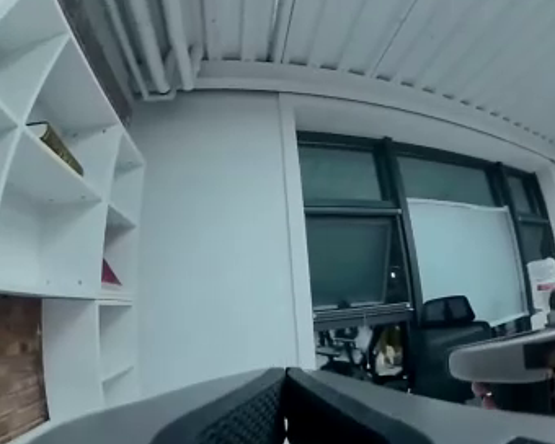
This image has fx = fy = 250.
distance pixel column 332, row 141 and pixel column 131, row 299
Report lengths in centimeters.
approximately 193 centimetres

What is the distance between pixel column 399, row 221 and pixel column 79, row 93, measured point to point? Report lengths in centimeters.
approximately 209 centimetres

I need to know if pixel column 332, row 141 is closer than 100 centimetres to the camera. Answer yes or no.
no

Now find how far pixel column 314, row 131 is from pixel column 162, row 281. Report lengths in centimeters.
approximately 168 centimetres

